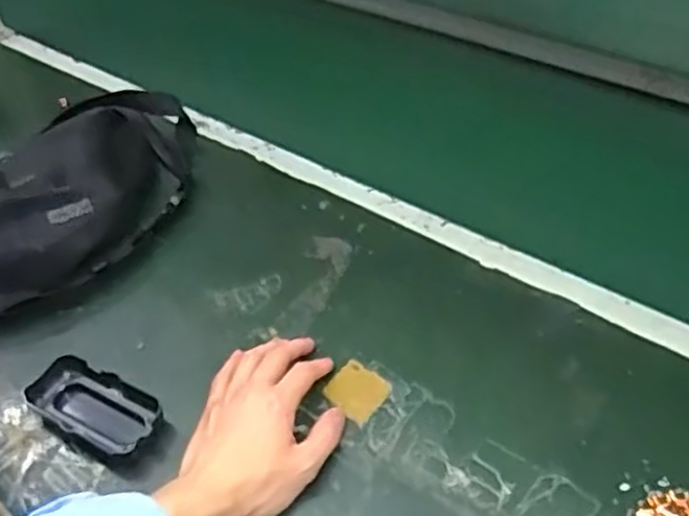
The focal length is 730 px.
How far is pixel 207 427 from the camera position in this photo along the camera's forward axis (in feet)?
1.732

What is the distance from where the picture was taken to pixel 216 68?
1169 mm

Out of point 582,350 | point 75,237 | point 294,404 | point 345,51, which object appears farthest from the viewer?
point 345,51

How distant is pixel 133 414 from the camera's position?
56.7 centimetres

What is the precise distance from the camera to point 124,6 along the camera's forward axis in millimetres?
1286

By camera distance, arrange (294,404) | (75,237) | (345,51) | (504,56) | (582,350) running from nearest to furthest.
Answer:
(294,404), (582,350), (75,237), (504,56), (345,51)

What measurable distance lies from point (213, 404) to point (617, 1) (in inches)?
38.00

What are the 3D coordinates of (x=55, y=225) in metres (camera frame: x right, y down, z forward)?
(-0.258, -0.029, 0.654)

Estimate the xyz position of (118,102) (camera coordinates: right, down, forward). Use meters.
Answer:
(-0.230, -0.158, 0.746)

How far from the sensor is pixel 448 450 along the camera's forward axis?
21.09 inches

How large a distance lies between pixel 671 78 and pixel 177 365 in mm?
676

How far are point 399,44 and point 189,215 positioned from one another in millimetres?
492

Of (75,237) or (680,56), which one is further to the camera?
(680,56)

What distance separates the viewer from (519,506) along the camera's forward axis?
0.503m

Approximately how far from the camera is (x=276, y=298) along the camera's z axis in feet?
2.132

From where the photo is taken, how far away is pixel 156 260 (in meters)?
0.677

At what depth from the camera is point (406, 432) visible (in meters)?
0.547

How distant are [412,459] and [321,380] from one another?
0.098 metres

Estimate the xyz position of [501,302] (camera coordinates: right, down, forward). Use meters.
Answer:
(0.134, 0.038, 0.623)

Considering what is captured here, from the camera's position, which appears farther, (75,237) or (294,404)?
(75,237)

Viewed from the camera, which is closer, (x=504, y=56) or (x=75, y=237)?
(x=75, y=237)

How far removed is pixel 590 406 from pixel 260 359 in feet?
0.828

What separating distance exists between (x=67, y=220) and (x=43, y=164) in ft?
0.256
